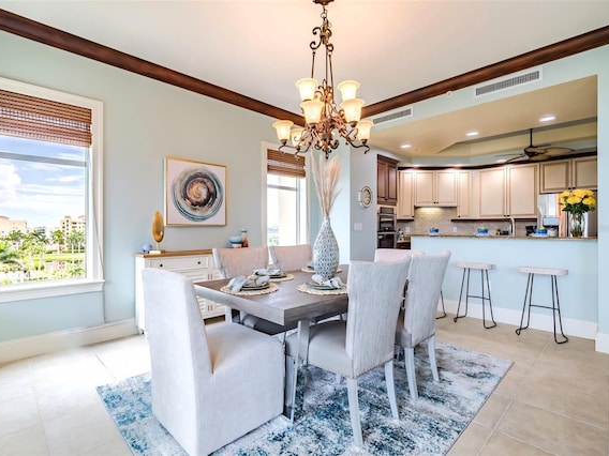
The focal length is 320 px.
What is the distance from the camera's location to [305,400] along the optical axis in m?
2.05

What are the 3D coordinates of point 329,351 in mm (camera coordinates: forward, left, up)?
(1754, -137, -687)

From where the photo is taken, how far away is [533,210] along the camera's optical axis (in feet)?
19.9

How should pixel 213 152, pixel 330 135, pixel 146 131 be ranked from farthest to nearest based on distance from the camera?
pixel 213 152, pixel 146 131, pixel 330 135

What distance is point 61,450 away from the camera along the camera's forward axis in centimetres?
157

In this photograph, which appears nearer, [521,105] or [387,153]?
[521,105]

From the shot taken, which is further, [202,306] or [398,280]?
[202,306]

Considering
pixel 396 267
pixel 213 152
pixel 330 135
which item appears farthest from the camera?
pixel 213 152

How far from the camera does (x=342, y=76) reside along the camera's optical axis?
3749 mm

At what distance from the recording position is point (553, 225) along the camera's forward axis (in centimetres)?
431

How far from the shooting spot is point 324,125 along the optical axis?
2581 mm

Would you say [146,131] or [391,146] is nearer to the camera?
[146,131]

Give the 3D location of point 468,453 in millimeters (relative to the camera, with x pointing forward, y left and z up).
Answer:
(1616, -820, -1136)

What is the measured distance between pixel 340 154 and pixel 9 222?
423 centimetres

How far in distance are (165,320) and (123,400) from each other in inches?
39.0

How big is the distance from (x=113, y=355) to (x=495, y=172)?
703 centimetres

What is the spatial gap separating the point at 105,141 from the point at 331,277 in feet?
8.76

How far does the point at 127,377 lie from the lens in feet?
7.73

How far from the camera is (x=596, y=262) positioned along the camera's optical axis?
334 cm

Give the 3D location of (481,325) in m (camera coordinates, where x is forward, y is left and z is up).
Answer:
(3.74, -2.06, -1.14)

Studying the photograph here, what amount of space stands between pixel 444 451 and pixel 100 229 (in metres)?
3.30

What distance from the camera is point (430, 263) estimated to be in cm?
207

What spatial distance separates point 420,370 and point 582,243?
7.88 feet
